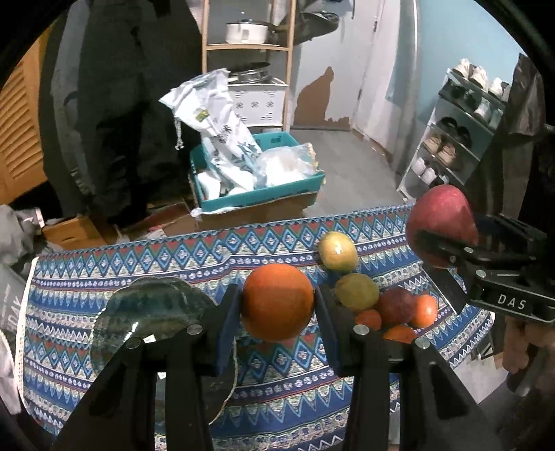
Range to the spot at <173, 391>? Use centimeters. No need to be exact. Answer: ~4 cm
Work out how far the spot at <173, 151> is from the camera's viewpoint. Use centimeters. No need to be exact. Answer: ~50 cm
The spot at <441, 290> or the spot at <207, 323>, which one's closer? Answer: The spot at <207, 323>
